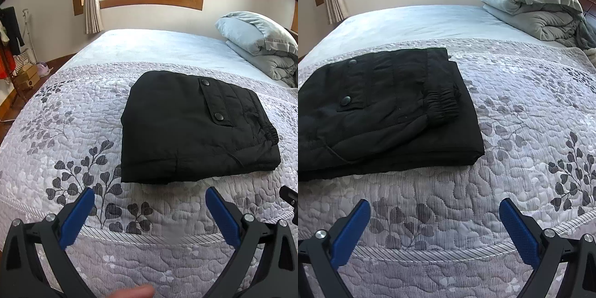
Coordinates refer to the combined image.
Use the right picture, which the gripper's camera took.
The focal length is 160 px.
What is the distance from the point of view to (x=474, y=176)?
208mm

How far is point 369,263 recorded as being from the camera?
5.62 inches

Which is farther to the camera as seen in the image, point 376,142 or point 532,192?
point 532,192

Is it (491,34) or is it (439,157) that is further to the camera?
(491,34)

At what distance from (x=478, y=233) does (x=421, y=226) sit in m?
0.068

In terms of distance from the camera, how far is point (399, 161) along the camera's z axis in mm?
192

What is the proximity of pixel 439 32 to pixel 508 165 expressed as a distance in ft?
1.886

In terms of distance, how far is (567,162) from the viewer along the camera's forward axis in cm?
22.2

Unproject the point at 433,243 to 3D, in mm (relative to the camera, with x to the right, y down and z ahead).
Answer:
(-14, 109, 164)

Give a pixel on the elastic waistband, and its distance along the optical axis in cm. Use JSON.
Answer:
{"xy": [443, 103], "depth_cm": 19.4}

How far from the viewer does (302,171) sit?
158 millimetres

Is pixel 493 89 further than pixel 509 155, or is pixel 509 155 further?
pixel 493 89

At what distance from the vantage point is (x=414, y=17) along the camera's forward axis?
675 mm

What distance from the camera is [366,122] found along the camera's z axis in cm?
17.2

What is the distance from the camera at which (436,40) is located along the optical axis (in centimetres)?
45.6

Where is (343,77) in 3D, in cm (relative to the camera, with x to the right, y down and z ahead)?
(-16.3, -11.7, 20.2)

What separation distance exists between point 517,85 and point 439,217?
313 mm

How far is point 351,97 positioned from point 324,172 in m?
0.115
